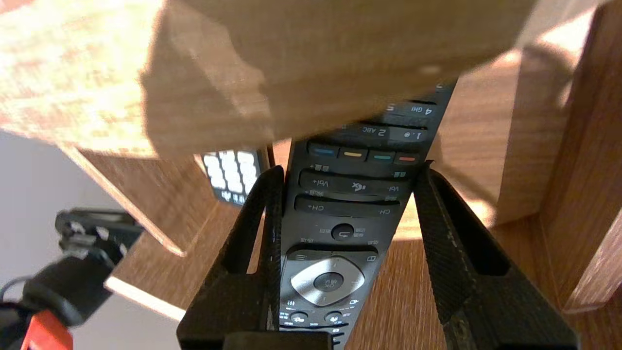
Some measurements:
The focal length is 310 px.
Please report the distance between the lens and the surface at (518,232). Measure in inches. That's 7.6 in.
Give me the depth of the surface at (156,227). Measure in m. I'd estimate 0.234 m.
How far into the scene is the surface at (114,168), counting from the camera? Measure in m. The camera is 0.204 m from the surface at (114,168).
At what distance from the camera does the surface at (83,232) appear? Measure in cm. Close to 44.4 cm.
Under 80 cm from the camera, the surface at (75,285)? yes
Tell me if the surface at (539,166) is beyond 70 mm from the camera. yes
